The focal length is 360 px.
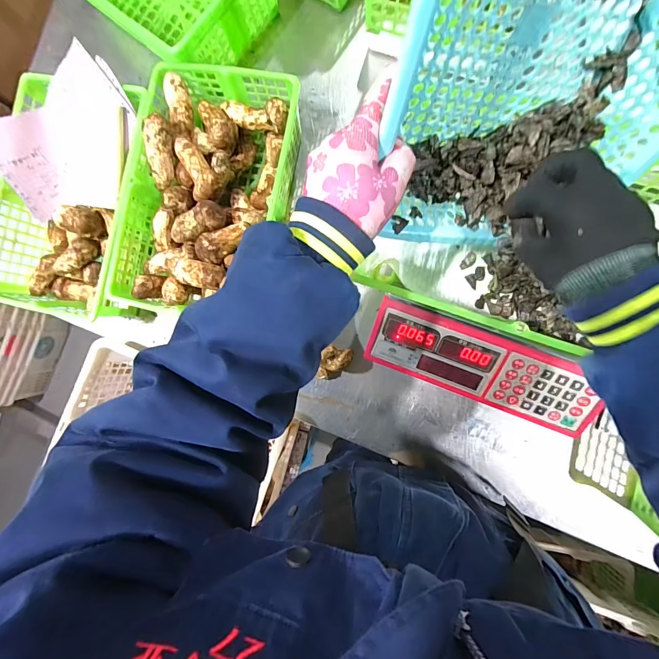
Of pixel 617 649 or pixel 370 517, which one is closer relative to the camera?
pixel 617 649

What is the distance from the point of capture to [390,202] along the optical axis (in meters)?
0.258

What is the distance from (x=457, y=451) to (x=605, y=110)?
42.7 cm

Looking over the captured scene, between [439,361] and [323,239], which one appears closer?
[323,239]

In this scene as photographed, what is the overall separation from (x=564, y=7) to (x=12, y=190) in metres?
0.721

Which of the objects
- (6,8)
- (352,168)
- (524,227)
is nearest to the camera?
(352,168)

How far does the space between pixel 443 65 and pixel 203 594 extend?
384mm

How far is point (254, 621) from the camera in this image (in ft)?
0.542

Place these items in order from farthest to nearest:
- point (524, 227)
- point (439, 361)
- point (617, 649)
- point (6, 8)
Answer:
point (6, 8), point (439, 361), point (524, 227), point (617, 649)

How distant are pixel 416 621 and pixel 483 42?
1.200 ft

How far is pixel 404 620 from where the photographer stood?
15.1 centimetres

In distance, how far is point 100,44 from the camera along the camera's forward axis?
63.7cm

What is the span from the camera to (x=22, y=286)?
60.6 cm

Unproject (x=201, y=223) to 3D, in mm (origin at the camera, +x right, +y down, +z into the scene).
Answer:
(-176, -146, 495)

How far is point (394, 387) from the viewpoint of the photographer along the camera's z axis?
21.19 inches

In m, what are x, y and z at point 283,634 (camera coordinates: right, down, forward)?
(-0.021, 0.138, 0.163)

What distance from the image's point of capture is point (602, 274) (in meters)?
0.243

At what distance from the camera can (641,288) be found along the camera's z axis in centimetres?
23.6

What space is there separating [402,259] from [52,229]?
577 millimetres

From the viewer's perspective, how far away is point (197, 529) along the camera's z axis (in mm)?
216

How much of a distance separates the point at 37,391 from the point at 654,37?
1.940m

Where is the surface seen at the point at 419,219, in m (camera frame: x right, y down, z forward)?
(0.085, -0.104, 0.340)

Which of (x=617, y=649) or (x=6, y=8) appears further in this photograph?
(x=6, y=8)
